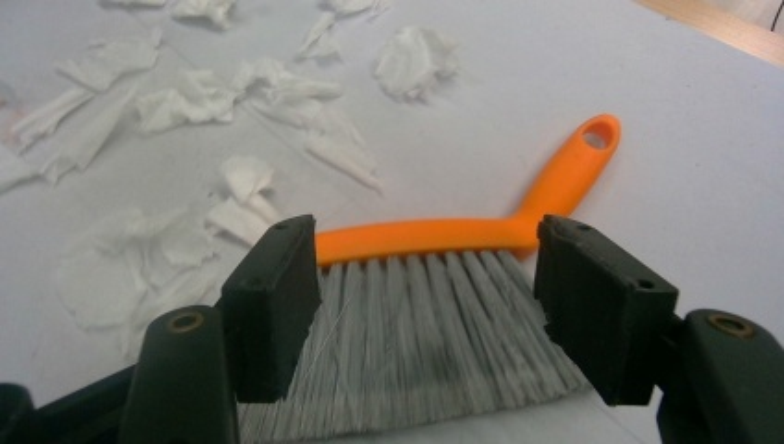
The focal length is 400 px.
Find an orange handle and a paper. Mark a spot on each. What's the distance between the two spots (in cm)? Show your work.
Orange handle: pixel (570, 172), depth ≈ 19.8 cm
Paper: pixel (113, 60), depth ≈ 23.8 cm
Gap across the image ≈ 26.4 cm
Depth gap = 23.8 - 19.8 = 4.0 cm
Total distance = sqrt(gap across the image^2 + depth gap^2) = sqrt(26.4^2 + 4.0^2) = 26.7 cm
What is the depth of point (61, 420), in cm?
5.7
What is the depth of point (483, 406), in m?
0.14
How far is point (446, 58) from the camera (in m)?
0.23
